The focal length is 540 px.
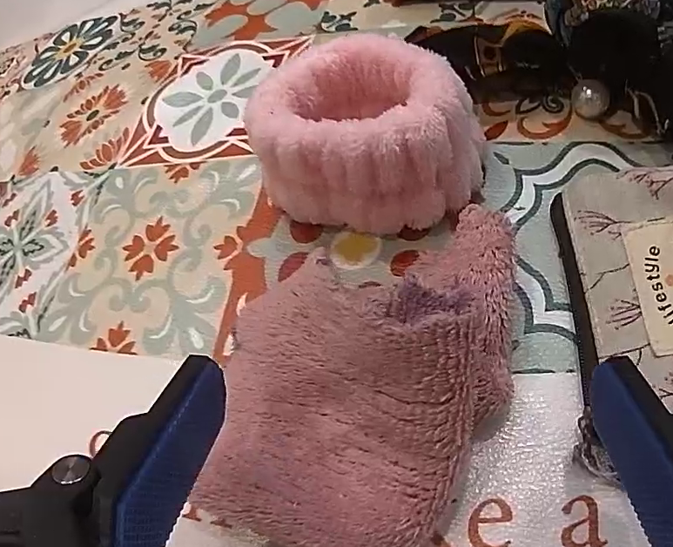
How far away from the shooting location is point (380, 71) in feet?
0.58

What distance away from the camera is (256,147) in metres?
0.17

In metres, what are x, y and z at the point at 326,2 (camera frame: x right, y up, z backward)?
(-0.010, 0.170, -0.308)

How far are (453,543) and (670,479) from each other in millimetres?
78

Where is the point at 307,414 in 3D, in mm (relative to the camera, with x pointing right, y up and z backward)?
(-8, -35, -131)

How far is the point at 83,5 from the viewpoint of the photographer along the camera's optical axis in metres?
0.43

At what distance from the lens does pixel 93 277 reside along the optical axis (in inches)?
8.68

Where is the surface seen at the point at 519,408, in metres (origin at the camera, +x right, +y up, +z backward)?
(0.053, -0.041, -0.148)

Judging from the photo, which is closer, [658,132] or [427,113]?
[427,113]

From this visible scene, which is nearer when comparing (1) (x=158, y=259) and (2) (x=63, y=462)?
(2) (x=63, y=462)

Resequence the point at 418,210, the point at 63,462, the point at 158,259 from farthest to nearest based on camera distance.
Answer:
the point at 158,259 → the point at 418,210 → the point at 63,462

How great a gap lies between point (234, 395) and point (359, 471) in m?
0.04

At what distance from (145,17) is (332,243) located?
290mm

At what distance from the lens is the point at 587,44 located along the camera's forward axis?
0.573 ft

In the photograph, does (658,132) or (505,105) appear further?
(505,105)

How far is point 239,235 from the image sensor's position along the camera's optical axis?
213 mm

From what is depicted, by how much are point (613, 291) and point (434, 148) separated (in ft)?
0.23

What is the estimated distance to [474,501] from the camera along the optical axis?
13.7 cm

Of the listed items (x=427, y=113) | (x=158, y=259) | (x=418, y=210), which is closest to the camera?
(x=427, y=113)

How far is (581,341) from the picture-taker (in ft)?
0.49

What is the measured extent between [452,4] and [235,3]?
0.16 meters

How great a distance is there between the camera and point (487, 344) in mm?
134

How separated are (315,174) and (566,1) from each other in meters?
0.11
